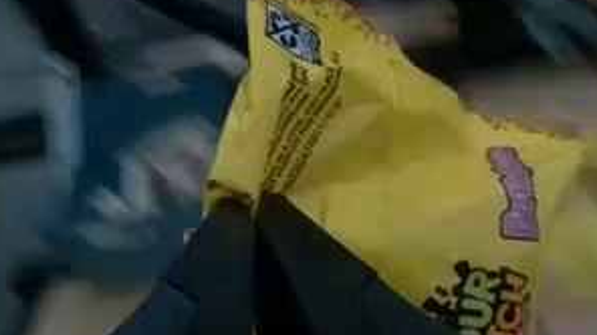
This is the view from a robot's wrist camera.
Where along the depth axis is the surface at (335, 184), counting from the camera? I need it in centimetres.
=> About 12.1 cm
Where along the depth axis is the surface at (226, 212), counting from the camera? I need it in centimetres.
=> About 9.8 cm
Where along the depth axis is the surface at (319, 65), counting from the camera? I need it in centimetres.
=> About 11.6 cm
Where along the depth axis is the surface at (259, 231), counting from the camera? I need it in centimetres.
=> About 9.3 cm
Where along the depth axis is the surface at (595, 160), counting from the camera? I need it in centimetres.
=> About 46.1 cm
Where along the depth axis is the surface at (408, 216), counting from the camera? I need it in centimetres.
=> About 12.2 cm
